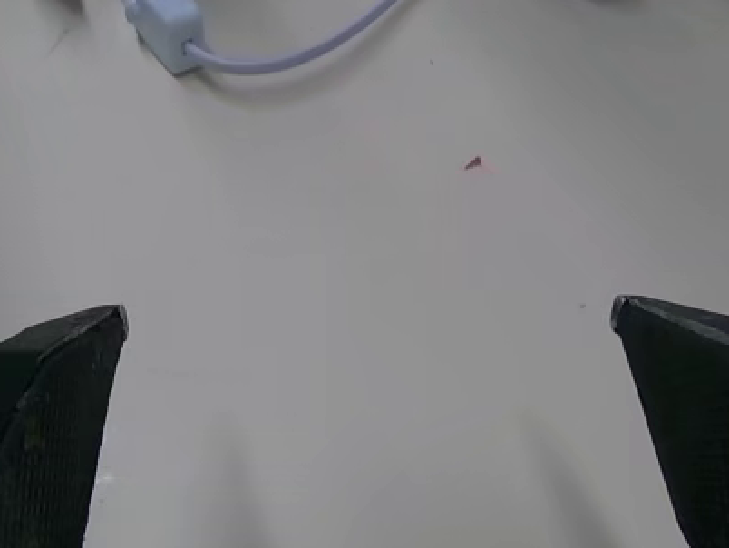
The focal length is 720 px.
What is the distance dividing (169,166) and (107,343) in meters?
0.145

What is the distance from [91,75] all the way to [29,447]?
207 mm

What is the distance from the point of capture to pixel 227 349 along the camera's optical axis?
199mm

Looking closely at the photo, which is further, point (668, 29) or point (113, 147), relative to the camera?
point (668, 29)

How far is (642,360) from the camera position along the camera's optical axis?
0.329ft

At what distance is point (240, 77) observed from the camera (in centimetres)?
25.0

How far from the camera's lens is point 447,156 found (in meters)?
0.243

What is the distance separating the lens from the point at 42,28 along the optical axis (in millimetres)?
253

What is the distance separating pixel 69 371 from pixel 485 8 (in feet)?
0.814

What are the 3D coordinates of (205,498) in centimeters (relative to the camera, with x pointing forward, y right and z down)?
(17.8, -4.0, 5.7)

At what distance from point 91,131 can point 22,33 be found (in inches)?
2.22

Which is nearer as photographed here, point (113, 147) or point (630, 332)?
point (630, 332)

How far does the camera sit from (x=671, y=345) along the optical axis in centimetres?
9.2

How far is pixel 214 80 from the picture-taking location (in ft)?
0.813

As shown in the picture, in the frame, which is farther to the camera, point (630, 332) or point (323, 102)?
point (323, 102)

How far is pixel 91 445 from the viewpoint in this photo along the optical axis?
0.285ft

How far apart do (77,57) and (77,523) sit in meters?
0.210

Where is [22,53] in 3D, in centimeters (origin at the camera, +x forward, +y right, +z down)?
(24.6, -12.3, -8.0)

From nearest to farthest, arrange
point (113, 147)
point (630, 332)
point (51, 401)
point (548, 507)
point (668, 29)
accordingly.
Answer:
point (51, 401) < point (630, 332) < point (548, 507) < point (113, 147) < point (668, 29)

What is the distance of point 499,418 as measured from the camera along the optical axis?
198 mm

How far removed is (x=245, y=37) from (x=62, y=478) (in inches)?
8.47

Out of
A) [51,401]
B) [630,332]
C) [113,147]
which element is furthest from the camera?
[113,147]

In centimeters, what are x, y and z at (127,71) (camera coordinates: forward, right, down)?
(24.6, -8.4, -7.2)
